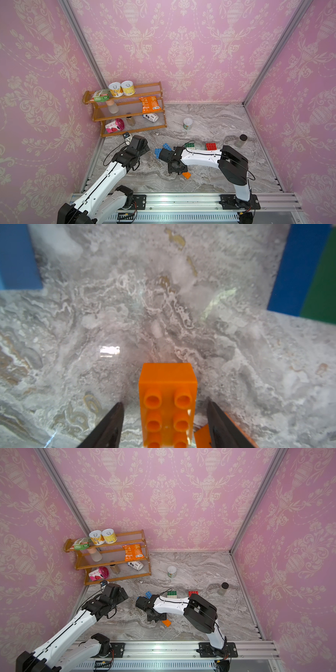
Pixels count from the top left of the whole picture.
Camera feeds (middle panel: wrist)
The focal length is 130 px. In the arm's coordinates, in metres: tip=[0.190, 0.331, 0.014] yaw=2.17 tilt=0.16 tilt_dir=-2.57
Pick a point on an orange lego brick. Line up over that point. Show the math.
Orange lego brick: pixel (167, 403)
Spot straight below the gripper: (164, 410)
Error right in the image ≈ 0.001 m
Error up in the image ≈ 0.022 m
Image right, in the arm's axes = (cos(yaw), sin(yaw)) = (cos(2.17), sin(2.17)) = (-0.564, 0.826)
Image up, in the arm's axes = (-sin(yaw), cos(yaw)) = (-0.826, -0.564)
Move = error right · image right + error up · image up = 0.001 · (-0.564, 0.826) + 0.022 · (-0.826, -0.564) = (-0.019, -0.012) m
Goal = tip + move = (0.190, 0.331) + (-0.019, -0.012) = (0.171, 0.319) m
Length of the move = √((-0.019)² + (-0.012)²) = 0.022 m
Already lined up (within 0.02 m)? 0.022 ≥ 0.02, so no
